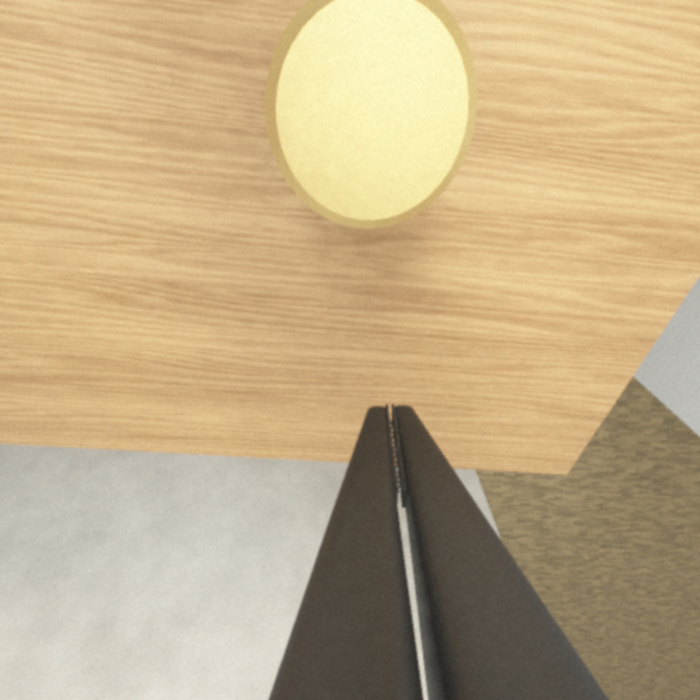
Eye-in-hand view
camera-nearest of the can at x=370, y=107 and the spot at pixel x=688, y=423 ... The can at x=370, y=107
camera-nearest of the spot at pixel x=659, y=388 and the spot at pixel x=159, y=629 ... The spot at pixel x=159, y=629
camera-nearest of the spot at pixel x=606, y=26 and the spot at pixel x=334, y=203 ... The spot at pixel x=334, y=203
the spot at pixel x=617, y=64 depth (from camera) ... 20.0 cm
